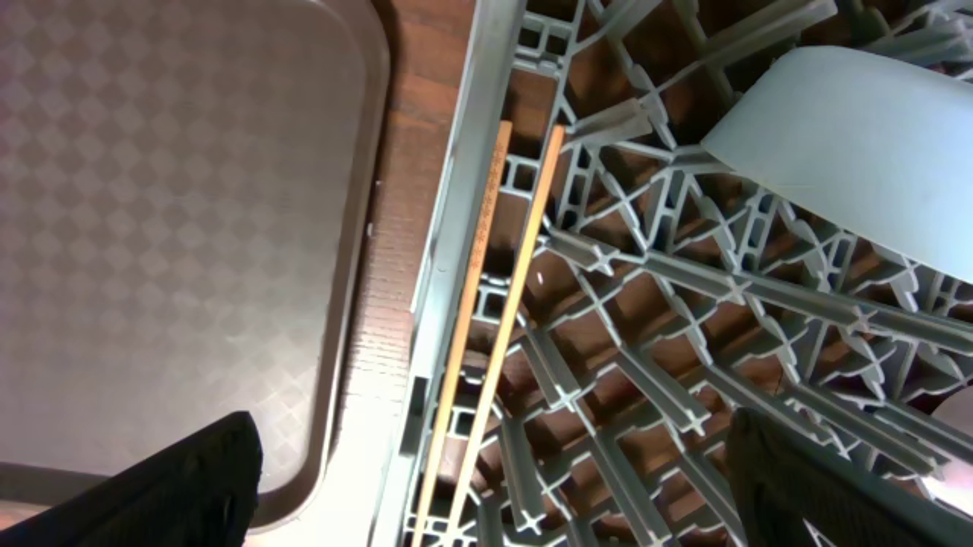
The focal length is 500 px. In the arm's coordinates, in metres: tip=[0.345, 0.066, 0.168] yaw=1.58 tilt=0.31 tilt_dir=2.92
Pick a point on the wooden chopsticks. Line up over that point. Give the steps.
Wooden chopsticks: at (519, 289)
Where the gripper would land: (460, 301)
Offset right in the picture: about 0.029 m
Offset up in the picture: about 0.006 m
Picture right, in the arm's axes = (cos(yaw), sin(yaw)) = (cos(1.58), sin(1.58)) = (-0.009, 1.000)
Picture up, in the arm's axes = (-sin(yaw), cos(yaw)) = (-1.000, -0.009)
Move = offset right * picture right + offset up * picture up = 0.029 * (-0.009, 1.000) + 0.006 * (-1.000, -0.009) = (-0.006, 0.029) m
Target = tip + move = (0.345, 0.066) + (-0.006, 0.029) = (0.339, 0.095) m
Length of the move = sqrt((-0.006)^2 + 0.029^2) = 0.030 m
Lined up before the move (within 0.02 m)? 0.030 >= 0.02, so no
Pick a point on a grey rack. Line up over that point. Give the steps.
Grey rack: at (654, 304)
Where the gripper would land: (460, 301)
Offset right in the picture: about 0.109 m
Offset up in the picture: about -0.006 m
Picture right, in the arm's axes = (cos(yaw), sin(yaw)) = (cos(1.58), sin(1.58)) = (-0.009, 1.000)
Picture up, in the arm's axes = (-sin(yaw), cos(yaw)) = (-1.000, -0.009)
Move = offset right * picture right + offset up * picture up = 0.109 * (-0.009, 1.000) + (-0.006) * (-1.000, -0.009) = (0.005, 0.109) m
Target = tip + move = (0.345, 0.066) + (0.005, 0.109) = (0.350, 0.175) m
Length of the move = sqrt(0.005^2 + 0.109^2) = 0.109 m
Lined up before the move (within 0.02 m)? 0.109 >= 0.02, so no
